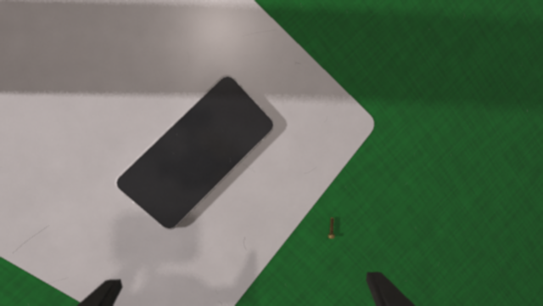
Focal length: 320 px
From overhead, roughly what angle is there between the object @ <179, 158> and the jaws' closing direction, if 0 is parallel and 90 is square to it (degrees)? 43 deg.
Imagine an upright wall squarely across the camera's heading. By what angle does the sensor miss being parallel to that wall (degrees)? 75 deg.
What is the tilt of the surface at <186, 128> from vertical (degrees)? 90 deg.
